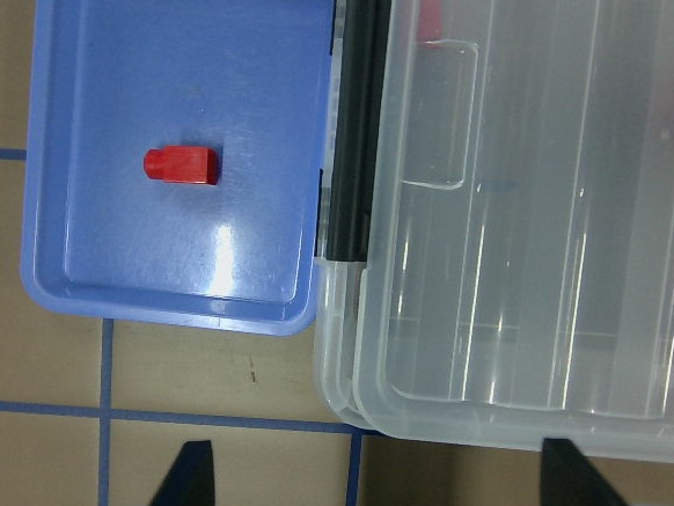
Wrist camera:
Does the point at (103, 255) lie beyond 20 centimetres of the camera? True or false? True.
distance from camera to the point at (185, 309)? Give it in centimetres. 48.6 centimetres.
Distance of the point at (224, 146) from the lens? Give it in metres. 0.489 metres.
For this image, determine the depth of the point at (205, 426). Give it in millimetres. 515 millimetres.
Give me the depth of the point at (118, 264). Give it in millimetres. 500 millimetres.
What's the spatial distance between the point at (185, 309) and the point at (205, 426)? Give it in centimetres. 11.9 centimetres.
